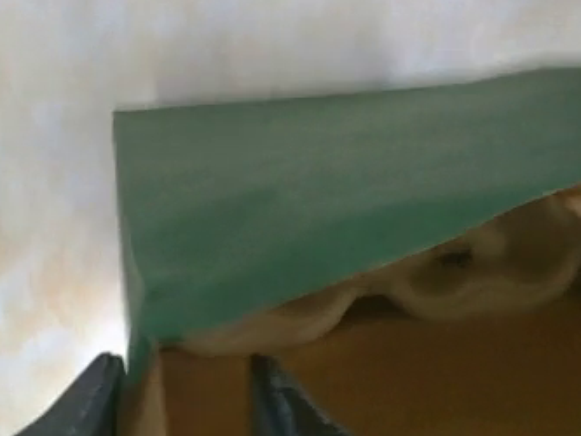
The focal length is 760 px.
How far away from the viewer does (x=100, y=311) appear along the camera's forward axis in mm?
431

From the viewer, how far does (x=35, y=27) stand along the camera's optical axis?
416 mm

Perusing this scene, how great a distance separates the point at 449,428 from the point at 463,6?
296 millimetres

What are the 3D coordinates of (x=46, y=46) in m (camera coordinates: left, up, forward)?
(0.138, 0.097, 0.418)

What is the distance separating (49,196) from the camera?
0.421m

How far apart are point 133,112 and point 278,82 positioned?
89 millimetres

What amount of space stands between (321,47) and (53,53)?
0.518 ft

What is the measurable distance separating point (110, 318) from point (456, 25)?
0.904 ft

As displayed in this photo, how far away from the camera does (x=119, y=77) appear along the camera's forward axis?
1.412 feet

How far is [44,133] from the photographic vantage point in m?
0.419

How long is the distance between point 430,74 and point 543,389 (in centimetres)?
23.7

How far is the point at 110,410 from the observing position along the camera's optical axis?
0.113m

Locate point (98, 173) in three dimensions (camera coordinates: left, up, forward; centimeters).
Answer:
(11.2, 2.6, 42.8)

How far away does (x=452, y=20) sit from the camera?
1.597ft

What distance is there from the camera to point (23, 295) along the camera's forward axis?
0.418 meters

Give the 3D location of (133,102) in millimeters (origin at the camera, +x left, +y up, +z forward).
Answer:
(92, 67, 433)

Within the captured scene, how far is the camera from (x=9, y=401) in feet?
1.367
